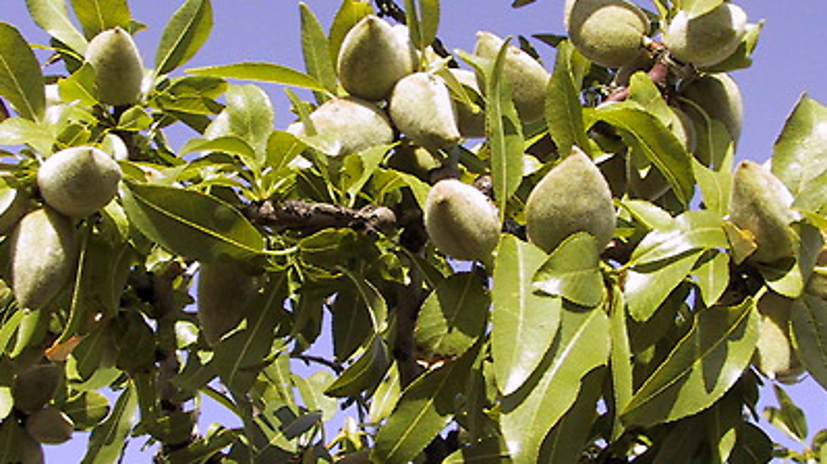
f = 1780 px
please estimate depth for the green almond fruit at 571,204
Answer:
Looks like 64.0 cm.
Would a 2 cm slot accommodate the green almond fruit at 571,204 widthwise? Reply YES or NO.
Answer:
NO
